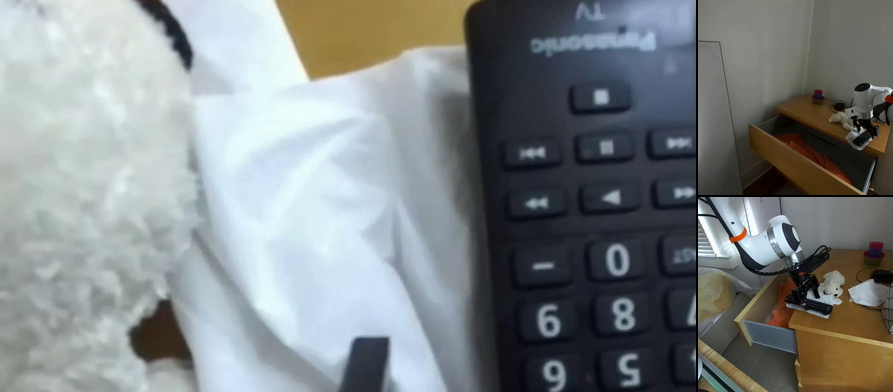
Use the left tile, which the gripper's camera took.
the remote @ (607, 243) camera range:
6.1 inches.
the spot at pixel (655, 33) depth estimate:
6.4 inches.
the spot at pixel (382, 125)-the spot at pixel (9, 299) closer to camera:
The spot at pixel (9, 299).
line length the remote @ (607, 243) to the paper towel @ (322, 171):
2.4 inches.
